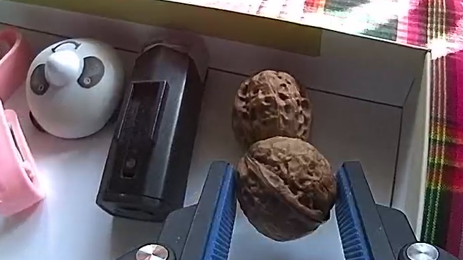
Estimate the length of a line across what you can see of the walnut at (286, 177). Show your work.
True size ≈ 3.0 cm
Edge pixels: (286, 137), (286, 240)
Size in the image = 240 - 137 = 103 px
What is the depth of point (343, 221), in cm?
10.2
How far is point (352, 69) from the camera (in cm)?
15.1
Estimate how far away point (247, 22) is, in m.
0.147
